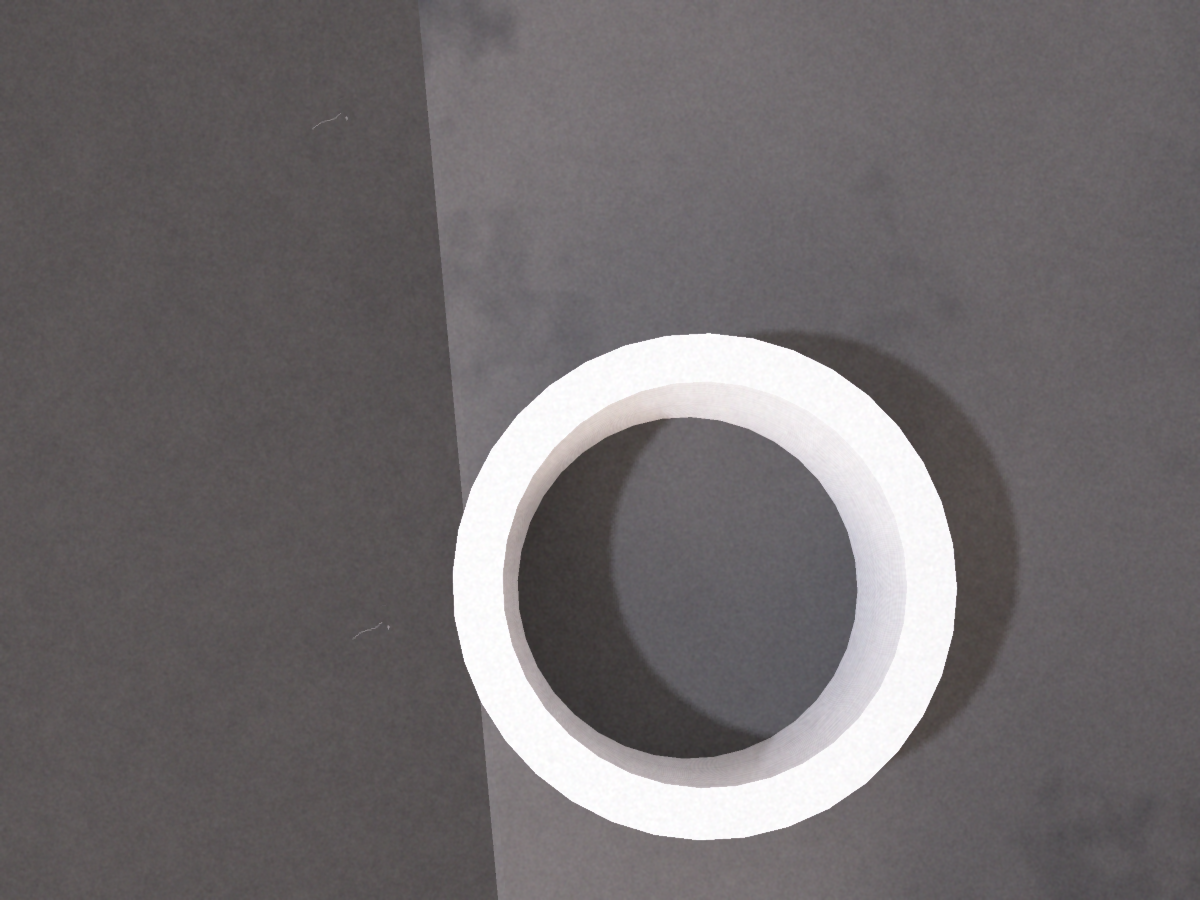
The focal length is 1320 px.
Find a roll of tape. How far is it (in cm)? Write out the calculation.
Position in the image: (882, 546)
Edge pixels: (479, 474), (930, 699)
Span in the image = sqrt((930 - 479)^2 + (699 - 474)^2) = 504 px
Actual span ≈ 9.4 cm
Depth = focal length * actual span / span in the image = 1320 * 9.4 / 504 = 24.6 cm
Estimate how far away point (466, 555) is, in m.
0.249
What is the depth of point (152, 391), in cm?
93.0
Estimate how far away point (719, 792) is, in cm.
24.4
